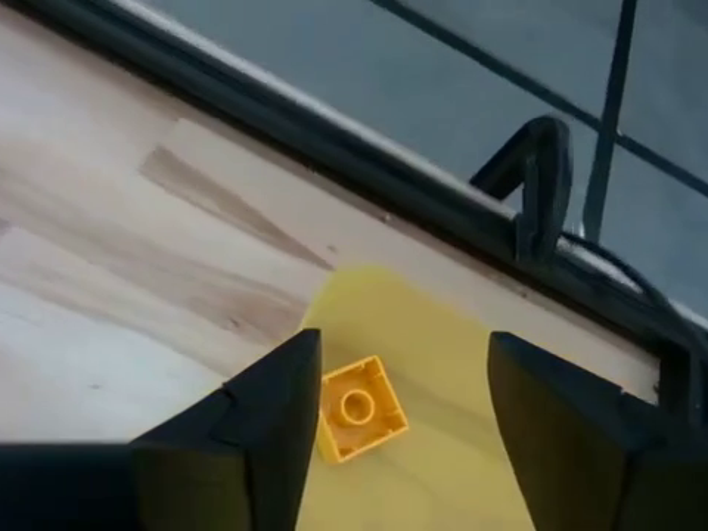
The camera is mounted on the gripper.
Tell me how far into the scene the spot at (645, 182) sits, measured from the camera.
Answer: 1733 mm
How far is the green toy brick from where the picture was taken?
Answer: not in the image
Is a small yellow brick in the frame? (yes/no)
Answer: yes
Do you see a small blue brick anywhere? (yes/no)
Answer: no
